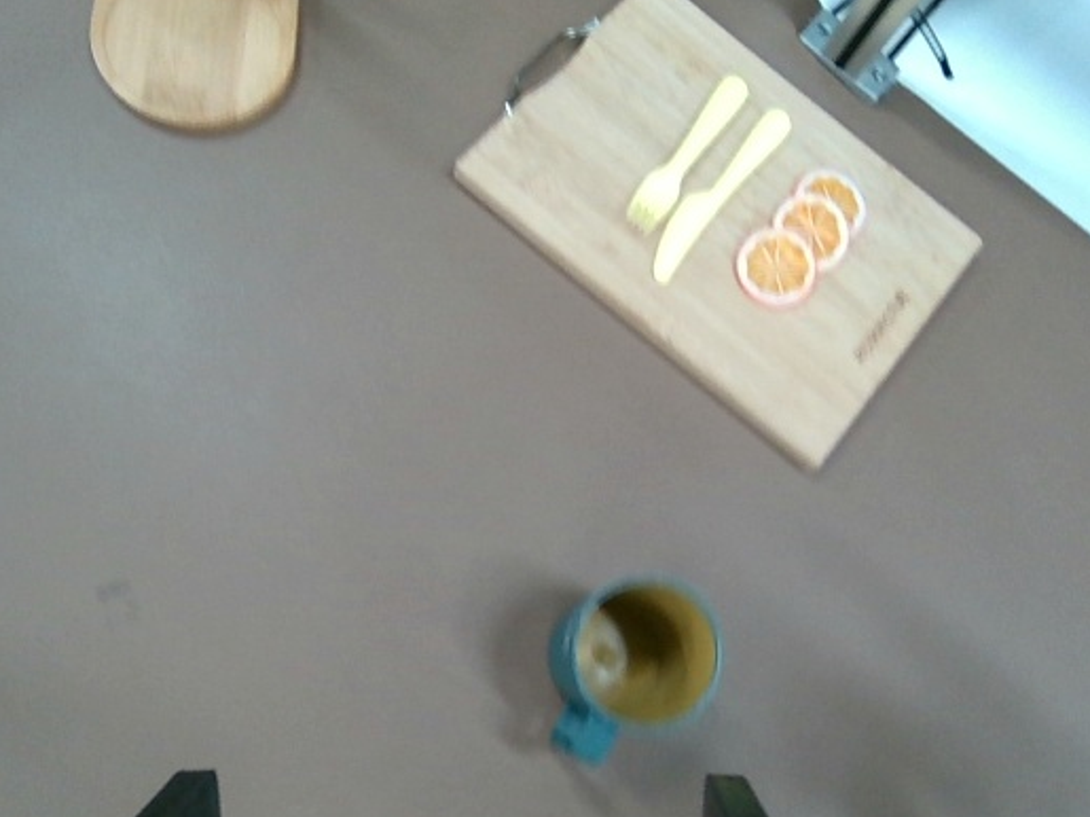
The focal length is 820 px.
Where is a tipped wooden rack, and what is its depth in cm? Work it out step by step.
Location: (193, 49)
Edge pixels: (94, 62), (295, 62)
Apparent size = 295 - 94 = 201 px
Actual size: about 13.4 cm
Distance from the camera = focal length * actual size / apparent size = 820 * 13.4 / 201 = 54.7 cm
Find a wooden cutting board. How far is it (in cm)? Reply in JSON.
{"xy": [591, 142], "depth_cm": 58.8}
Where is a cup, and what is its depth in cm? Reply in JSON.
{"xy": [640, 663], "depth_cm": 49.7}
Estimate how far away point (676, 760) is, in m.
0.52
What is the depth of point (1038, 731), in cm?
56.1
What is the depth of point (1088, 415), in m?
0.62
